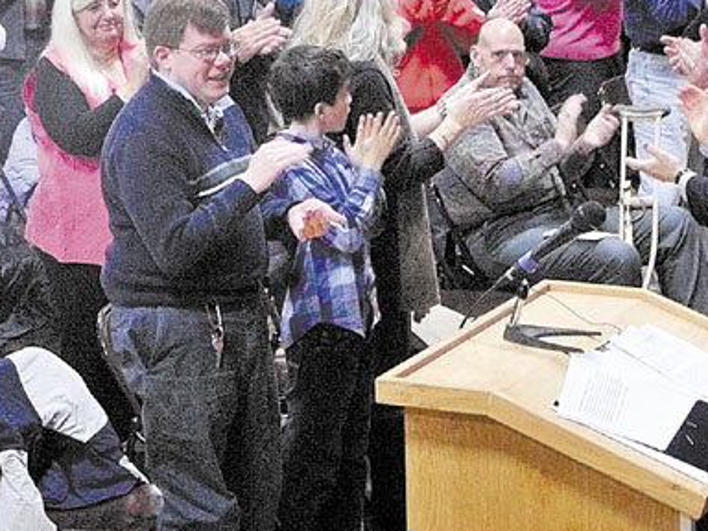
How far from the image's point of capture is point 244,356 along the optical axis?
4.36 m

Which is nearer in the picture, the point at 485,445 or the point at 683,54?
the point at 485,445

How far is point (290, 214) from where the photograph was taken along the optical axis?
4536mm

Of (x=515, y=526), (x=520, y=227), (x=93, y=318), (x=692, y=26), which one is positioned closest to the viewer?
(x=515, y=526)

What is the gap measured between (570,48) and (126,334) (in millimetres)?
3631

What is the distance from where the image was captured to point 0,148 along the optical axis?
4703 millimetres

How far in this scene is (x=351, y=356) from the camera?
4.68m

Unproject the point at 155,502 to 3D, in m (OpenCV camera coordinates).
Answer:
(-0.48, 0.58, 4.47)

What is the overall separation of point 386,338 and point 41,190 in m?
1.03

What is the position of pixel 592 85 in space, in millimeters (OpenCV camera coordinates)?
(965, -728, 7473)

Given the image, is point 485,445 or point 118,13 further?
point 118,13

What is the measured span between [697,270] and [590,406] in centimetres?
274

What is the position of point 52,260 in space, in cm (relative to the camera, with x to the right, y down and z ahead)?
(-78, -1, 473)

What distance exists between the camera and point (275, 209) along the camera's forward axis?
4.57 meters

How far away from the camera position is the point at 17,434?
4.32 metres

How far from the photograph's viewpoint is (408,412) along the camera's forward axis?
12.9ft

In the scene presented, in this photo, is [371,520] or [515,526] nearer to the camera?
[515,526]

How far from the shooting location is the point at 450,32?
21.2ft

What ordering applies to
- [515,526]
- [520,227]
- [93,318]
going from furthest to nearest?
[520,227] → [93,318] → [515,526]

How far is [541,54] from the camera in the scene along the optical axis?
7.51 metres

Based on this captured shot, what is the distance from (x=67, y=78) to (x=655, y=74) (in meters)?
3.10

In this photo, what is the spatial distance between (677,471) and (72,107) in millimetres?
1895

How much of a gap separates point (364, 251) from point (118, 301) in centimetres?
70
